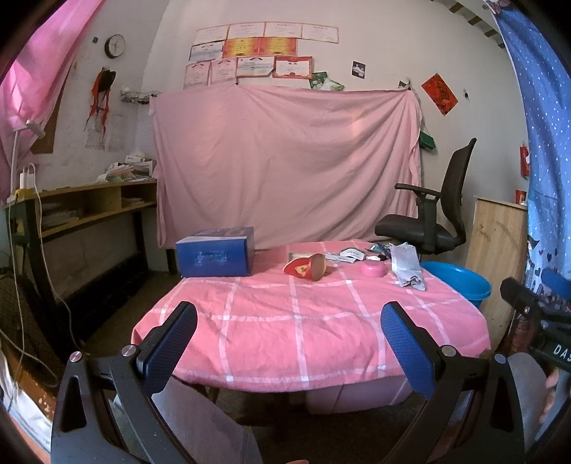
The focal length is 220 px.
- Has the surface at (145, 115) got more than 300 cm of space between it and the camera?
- No
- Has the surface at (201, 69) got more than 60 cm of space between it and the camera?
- Yes
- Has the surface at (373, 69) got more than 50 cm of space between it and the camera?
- Yes
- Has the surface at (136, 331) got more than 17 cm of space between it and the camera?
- Yes
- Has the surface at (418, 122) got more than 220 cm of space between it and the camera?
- No
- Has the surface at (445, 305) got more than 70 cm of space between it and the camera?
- No
